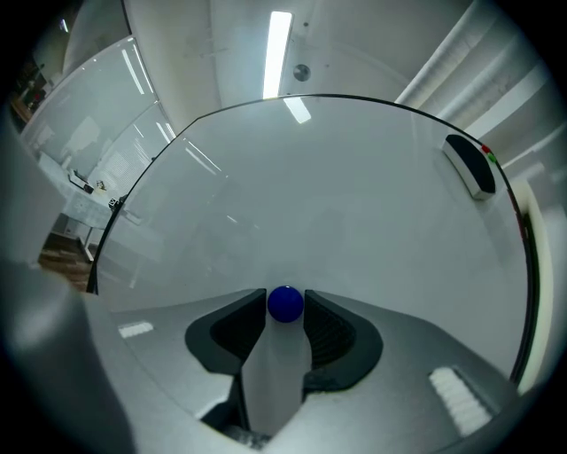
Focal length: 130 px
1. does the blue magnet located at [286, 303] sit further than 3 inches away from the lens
yes
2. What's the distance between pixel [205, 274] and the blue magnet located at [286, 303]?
about 3.8 inches
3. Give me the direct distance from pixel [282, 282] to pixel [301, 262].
about 1.0 inches
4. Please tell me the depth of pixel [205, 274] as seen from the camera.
about 5.2 inches
